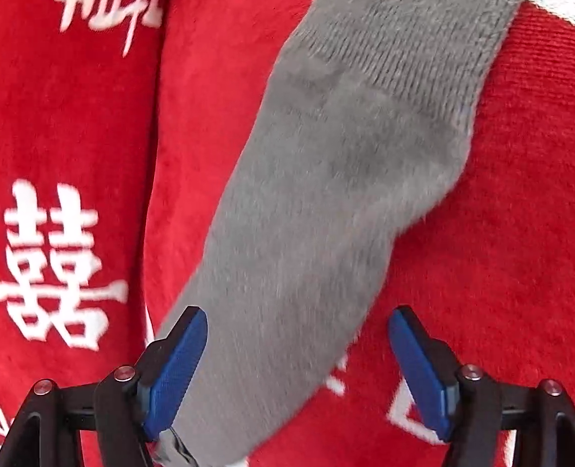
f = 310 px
depth reading for the spot at [395, 178] - 10.7 centimeters.
distance from camera to the red cloth at [554, 216] - 7.0 centimeters.
the spot at [322, 38] depth estimate - 11.4 centimeters.
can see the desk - 0.
